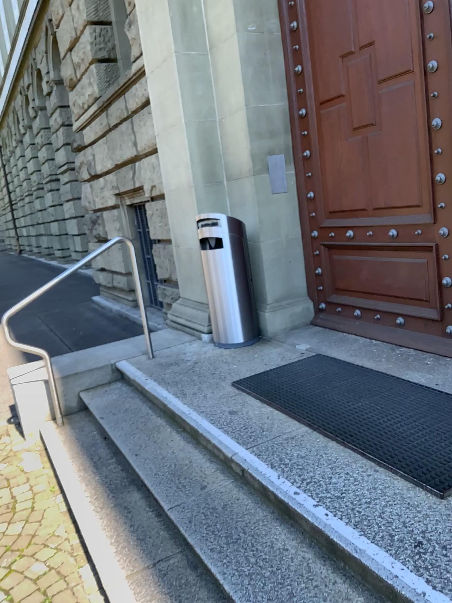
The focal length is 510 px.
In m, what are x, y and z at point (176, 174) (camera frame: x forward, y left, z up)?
(4.22, 0.40, 1.01)

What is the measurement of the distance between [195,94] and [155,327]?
82.1 inches

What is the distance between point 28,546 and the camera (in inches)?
98.2

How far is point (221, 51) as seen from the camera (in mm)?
3932

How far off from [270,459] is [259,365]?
49.6 inches

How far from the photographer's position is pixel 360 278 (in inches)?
144

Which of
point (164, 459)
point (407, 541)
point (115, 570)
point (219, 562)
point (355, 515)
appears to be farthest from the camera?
point (164, 459)

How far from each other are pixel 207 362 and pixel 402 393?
1475 millimetres

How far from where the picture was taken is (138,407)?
3.38 metres

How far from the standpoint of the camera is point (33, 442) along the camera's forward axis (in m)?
3.71

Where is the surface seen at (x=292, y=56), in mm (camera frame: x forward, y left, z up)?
(3789, -503, 1787)

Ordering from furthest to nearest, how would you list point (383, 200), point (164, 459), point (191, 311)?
point (191, 311) > point (383, 200) > point (164, 459)

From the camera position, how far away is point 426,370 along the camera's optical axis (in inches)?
115

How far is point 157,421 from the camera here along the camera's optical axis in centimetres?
309

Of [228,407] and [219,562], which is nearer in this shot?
[219,562]

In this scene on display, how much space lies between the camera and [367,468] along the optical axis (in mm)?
2006

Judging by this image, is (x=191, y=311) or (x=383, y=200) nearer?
(x=383, y=200)

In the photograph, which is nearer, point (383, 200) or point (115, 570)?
point (115, 570)

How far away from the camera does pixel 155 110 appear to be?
14.6 feet

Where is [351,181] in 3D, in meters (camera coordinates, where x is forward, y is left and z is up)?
(3.54, -0.88, 0.80)

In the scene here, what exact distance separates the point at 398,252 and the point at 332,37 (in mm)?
1547

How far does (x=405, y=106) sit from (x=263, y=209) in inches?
51.7

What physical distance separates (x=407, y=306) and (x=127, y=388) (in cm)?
208
